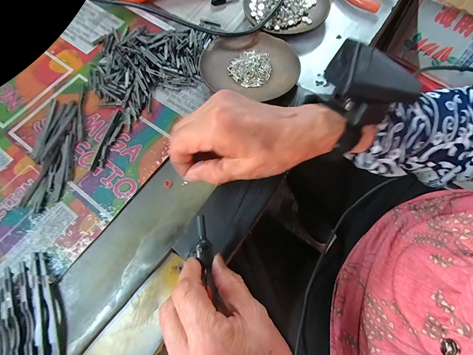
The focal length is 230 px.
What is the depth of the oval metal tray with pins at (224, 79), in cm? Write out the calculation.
Edges: (199, 66), (300, 66)
Real span ≈ 12.3 cm
Span in pixels = 300 - 199 = 101 px
Distance = focal length × real span / span in pixels = 230 × 12.3 / 101 = 28.0 cm
